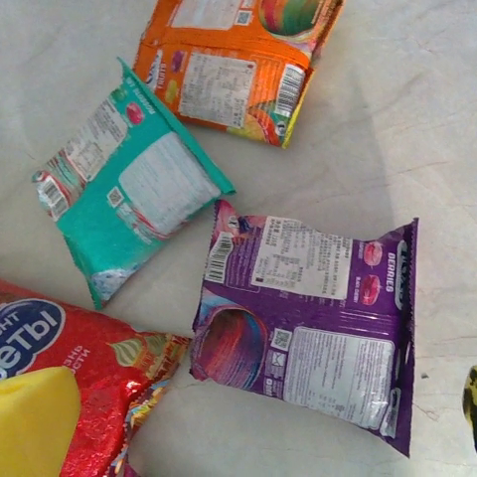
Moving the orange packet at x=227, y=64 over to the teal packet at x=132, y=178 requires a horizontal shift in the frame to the left.
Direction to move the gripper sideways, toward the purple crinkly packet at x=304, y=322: right.
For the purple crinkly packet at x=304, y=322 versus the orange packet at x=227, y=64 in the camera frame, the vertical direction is down.
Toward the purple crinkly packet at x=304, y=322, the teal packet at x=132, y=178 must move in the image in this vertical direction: down.
